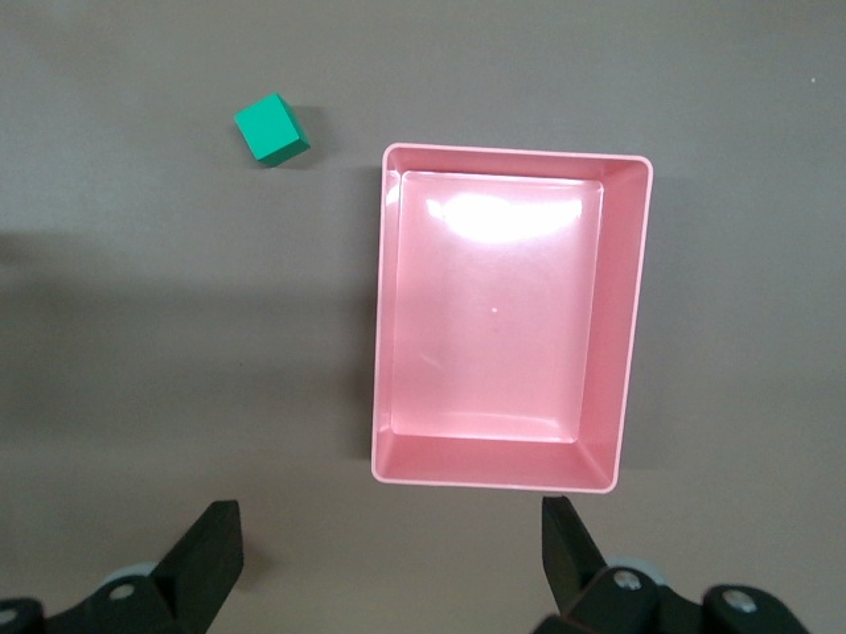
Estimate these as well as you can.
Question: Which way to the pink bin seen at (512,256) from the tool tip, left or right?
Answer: Right

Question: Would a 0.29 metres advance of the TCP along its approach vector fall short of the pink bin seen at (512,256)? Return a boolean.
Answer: True

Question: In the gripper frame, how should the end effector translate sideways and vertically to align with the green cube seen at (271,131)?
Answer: 0.136 metres left; 0.202 metres up

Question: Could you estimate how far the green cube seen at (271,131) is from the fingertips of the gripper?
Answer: About 0.433 metres

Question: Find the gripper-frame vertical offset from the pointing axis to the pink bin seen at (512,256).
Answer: 0.081 metres up

